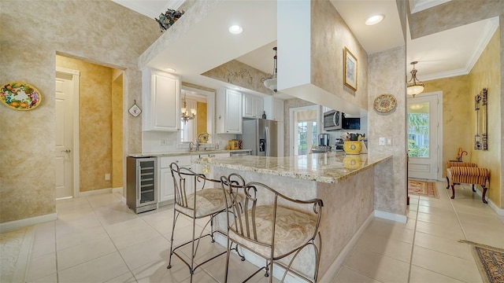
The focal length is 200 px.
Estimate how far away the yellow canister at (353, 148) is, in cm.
256.4
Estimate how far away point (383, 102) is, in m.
2.777
